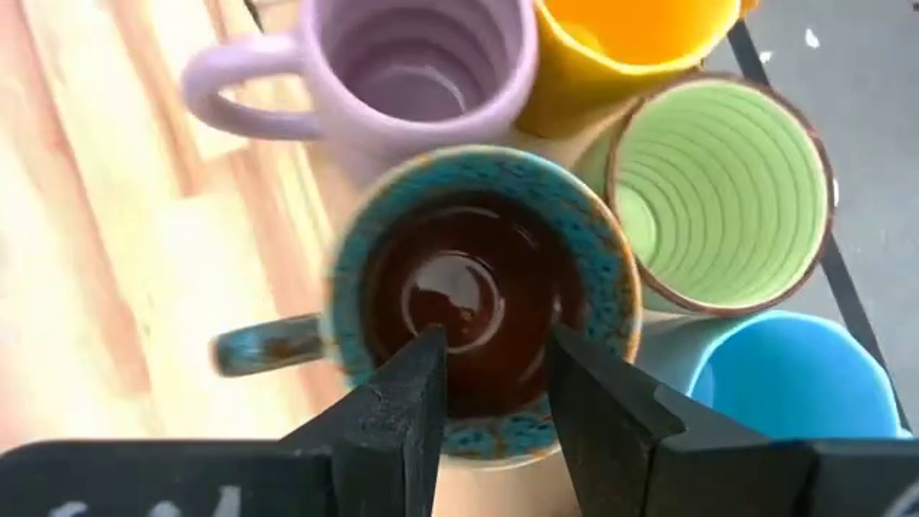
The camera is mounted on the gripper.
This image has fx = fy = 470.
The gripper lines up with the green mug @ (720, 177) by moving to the right.
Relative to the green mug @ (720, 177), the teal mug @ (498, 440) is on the left in the image.
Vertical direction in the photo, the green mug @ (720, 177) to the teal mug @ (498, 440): down.
